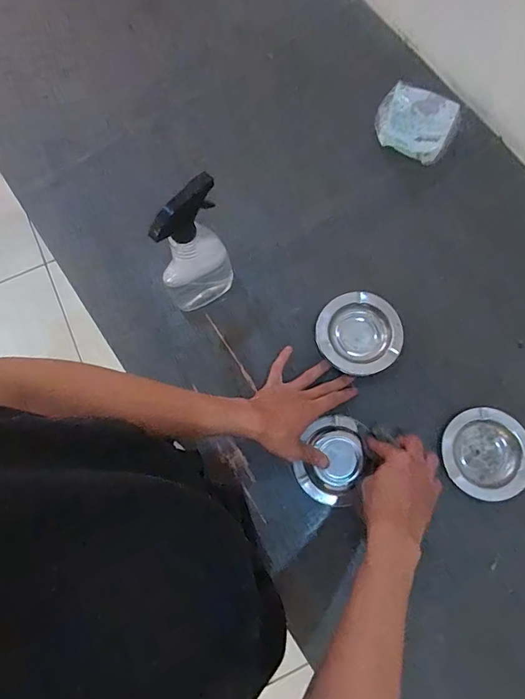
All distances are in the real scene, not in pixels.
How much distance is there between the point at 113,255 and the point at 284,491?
433 mm

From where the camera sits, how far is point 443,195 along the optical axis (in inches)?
27.17

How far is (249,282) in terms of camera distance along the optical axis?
2.152 ft

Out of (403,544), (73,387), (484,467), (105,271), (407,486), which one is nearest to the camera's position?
(73,387)

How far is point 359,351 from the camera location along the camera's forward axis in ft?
2.00

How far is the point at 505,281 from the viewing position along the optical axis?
663 millimetres

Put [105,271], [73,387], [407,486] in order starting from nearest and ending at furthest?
[73,387] < [407,486] < [105,271]

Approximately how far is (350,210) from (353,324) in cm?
19.8

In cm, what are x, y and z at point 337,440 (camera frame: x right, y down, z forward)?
(10.2, 12.4, 58.9)

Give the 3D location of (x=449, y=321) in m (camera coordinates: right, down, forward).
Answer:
(0.285, -0.043, 0.661)

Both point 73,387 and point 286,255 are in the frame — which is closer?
point 73,387

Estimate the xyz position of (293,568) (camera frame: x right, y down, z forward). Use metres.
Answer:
(0.041, 0.283, 0.561)

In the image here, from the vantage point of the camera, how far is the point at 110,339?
0.64 metres

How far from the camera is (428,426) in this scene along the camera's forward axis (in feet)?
1.95

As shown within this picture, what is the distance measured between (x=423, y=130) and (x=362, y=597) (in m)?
0.63

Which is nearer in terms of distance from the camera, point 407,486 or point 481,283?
point 407,486

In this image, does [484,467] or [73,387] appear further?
[484,467]

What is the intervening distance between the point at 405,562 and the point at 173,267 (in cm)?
42.6

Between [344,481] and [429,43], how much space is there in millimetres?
729

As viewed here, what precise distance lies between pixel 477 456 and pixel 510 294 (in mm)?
251

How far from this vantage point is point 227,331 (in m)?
0.64

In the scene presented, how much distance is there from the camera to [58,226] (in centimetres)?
67.9

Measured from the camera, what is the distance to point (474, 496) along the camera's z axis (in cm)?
56.9
